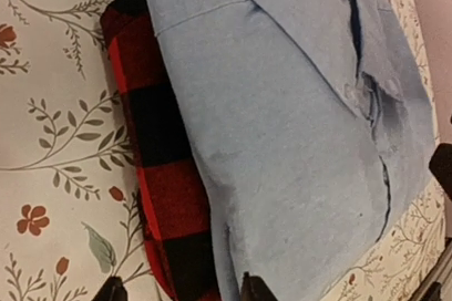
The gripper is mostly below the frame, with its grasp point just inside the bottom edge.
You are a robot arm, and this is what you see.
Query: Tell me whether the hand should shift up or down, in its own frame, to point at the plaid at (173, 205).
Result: In gripper coordinates, the vertical direction toward the plaid at (173, 205) is down.
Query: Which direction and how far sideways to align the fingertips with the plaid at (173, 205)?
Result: 0.006 m left, approximately.
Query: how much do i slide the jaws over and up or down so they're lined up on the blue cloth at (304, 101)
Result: The offset is 0.058 m right and 0.010 m up.
